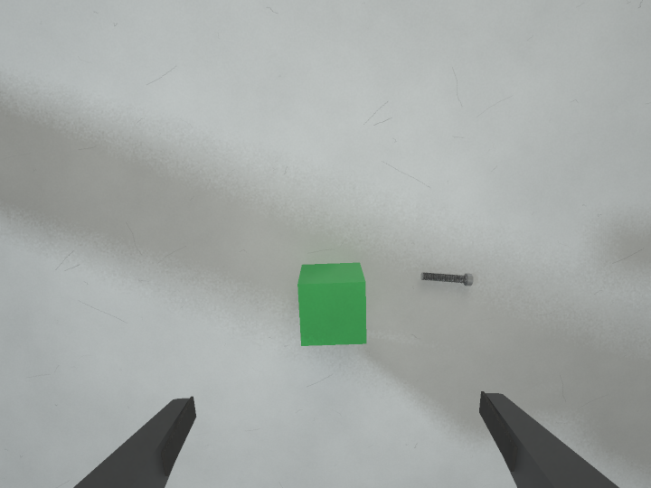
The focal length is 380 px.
Q: For pixel (131, 424) and pixel (292, 200), whose distance to the camera is larger?
A: pixel (131, 424)
Q: What depth would a depth sensor at the camera report for pixel (106, 56)?
A: 167 mm
Q: Along the viewing direction, how far away is the block at (332, 305)?
A: 164 mm
